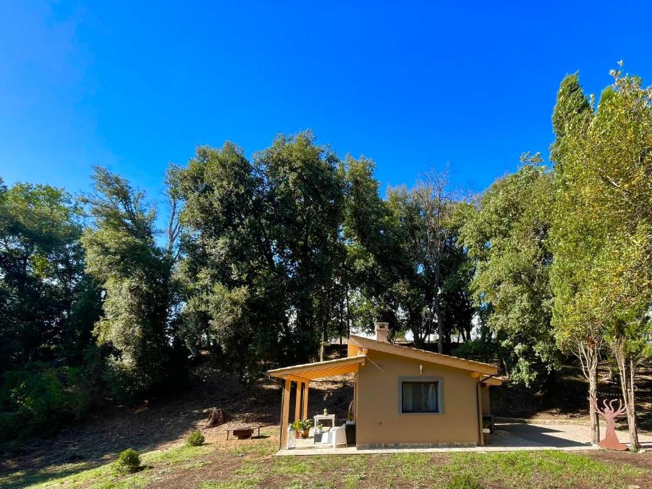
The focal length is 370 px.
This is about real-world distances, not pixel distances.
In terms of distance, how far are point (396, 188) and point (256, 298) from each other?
13855 millimetres

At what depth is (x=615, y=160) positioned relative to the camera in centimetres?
886

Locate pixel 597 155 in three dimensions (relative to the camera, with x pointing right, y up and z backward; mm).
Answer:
(6808, 2229, -9204)

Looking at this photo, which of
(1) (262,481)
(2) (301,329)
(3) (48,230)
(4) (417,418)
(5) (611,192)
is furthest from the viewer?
(3) (48,230)

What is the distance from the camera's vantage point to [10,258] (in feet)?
78.0

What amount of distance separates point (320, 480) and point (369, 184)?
1776cm

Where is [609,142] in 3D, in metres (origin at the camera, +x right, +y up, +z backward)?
(6.88, 2.48, -8.91)

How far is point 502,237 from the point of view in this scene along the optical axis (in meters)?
18.6

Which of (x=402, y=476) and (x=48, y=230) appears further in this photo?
(x=48, y=230)

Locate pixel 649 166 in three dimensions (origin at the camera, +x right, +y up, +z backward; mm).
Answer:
(7659, 1856, -8674)

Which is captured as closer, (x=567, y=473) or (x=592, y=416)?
(x=567, y=473)

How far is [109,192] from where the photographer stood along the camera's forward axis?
21.5m

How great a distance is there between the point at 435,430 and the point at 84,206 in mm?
22743

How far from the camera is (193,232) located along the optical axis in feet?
62.6

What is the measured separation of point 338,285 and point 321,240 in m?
3.37

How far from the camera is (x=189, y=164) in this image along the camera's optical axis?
62.6 feet

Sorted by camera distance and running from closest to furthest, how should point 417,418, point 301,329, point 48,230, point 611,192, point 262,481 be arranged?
point 262,481 → point 611,192 → point 417,418 → point 301,329 → point 48,230

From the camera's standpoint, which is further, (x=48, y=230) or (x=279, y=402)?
(x=48, y=230)

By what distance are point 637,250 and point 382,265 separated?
605 inches

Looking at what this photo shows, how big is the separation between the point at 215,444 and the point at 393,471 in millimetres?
7301

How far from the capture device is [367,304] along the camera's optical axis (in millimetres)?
24089

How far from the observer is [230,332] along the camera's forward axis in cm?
1666

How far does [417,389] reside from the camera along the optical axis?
437 inches
